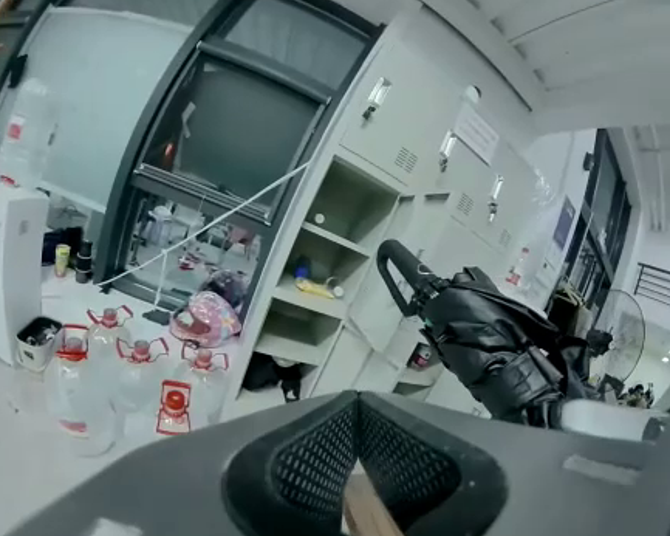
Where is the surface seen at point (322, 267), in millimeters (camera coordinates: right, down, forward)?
(-57, -4, 1070)

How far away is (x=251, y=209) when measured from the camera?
3.988ft

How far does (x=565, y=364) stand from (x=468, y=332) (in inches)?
3.11

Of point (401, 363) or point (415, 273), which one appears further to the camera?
point (401, 363)

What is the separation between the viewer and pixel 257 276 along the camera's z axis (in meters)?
1.318

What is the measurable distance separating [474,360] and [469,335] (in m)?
0.018

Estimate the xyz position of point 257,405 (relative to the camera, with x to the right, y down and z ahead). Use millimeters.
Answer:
(-279, 476, 730)

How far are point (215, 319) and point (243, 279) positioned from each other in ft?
1.902

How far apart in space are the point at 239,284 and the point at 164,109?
1150 millimetres

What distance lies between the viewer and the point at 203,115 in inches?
44.82

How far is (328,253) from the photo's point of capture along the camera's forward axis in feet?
3.497

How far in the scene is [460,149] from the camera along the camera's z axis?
692 millimetres

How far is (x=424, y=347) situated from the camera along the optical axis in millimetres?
1037

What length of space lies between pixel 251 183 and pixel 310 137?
420 mm

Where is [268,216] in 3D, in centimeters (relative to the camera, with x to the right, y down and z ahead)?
(-36.0, -28.2, 124.5)

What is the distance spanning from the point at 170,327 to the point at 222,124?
1127 mm

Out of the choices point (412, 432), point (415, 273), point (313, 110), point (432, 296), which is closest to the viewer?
point (412, 432)

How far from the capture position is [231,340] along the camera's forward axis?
45.12 inches

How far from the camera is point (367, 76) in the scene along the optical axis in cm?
57.6

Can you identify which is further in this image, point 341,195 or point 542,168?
point 542,168

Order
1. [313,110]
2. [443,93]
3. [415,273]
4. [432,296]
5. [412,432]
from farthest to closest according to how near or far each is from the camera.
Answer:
[313,110]
[443,93]
[415,273]
[432,296]
[412,432]

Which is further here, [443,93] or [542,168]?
[542,168]

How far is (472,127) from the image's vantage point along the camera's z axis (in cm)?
68.6
